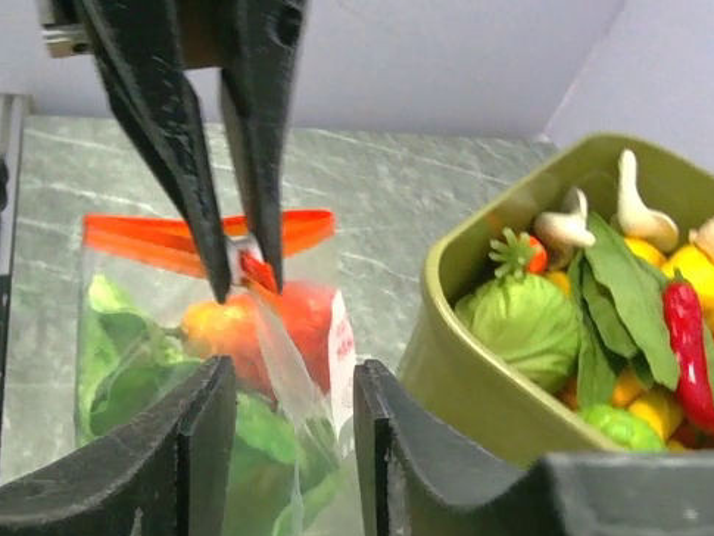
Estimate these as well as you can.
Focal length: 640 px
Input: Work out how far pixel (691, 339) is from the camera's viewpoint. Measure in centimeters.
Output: 49.6 cm.
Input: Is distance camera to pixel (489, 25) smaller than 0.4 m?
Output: Nope.
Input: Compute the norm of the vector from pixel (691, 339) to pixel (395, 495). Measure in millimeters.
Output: 478 mm.
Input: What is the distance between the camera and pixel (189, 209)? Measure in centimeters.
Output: 17.4 cm.
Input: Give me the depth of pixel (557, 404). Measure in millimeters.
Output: 347 mm.
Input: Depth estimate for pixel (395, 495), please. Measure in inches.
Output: 3.5 in.
